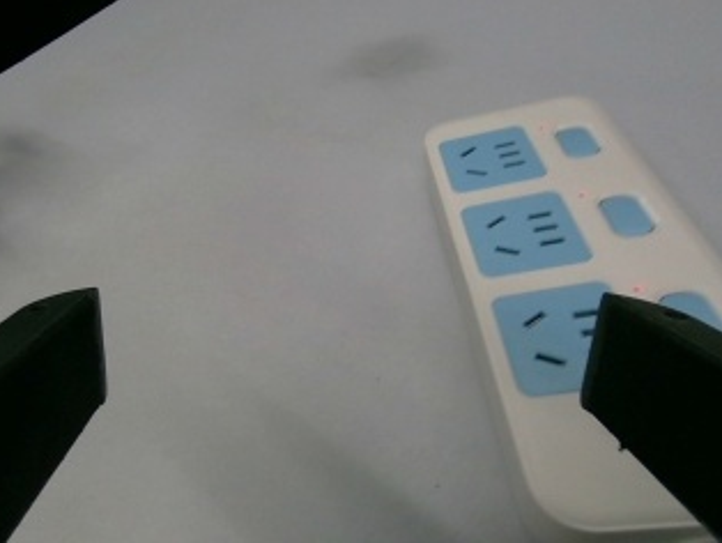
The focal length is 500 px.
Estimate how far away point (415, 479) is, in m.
0.156
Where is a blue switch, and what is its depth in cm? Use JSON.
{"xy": [621, 208], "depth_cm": 16.4}
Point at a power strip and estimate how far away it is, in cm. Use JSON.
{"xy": [564, 222], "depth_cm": 16.7}
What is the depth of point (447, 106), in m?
0.274
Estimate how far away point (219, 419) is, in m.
0.190
